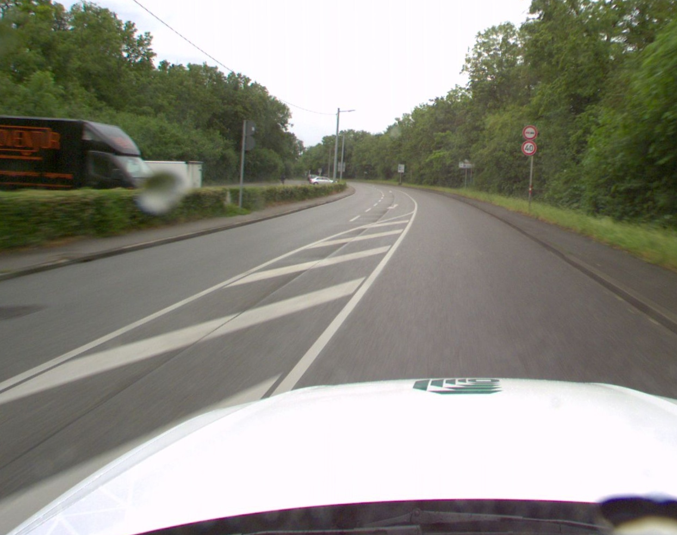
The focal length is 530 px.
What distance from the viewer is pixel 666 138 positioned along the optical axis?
1093cm

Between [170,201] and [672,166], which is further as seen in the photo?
[170,201]

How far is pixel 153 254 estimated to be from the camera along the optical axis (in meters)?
11.8

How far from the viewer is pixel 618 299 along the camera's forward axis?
20.3 ft

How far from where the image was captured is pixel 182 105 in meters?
67.2

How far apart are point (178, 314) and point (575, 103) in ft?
92.0

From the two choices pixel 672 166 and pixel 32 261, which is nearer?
pixel 32 261

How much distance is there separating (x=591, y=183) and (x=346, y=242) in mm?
10149

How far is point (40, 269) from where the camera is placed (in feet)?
32.7

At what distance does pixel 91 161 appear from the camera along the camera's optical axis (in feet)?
60.8

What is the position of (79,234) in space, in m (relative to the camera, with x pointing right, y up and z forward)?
(-5.64, 0.87, 13.47)

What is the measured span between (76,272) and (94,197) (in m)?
4.28

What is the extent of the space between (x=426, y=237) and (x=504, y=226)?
148 inches

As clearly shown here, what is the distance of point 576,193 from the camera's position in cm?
2028

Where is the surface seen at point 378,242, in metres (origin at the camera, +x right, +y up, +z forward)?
(1.09, 0.62, 13.19)

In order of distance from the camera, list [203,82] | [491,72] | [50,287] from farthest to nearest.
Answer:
[203,82]
[491,72]
[50,287]

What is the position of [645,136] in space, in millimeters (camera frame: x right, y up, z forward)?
(7536, 3077, 11447)

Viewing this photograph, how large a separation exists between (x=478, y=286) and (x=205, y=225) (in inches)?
457

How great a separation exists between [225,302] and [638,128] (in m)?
10.0

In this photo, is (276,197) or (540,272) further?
(276,197)

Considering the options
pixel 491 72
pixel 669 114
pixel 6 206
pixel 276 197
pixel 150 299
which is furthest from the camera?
pixel 491 72

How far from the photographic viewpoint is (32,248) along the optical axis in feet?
38.4

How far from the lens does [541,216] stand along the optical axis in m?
17.8
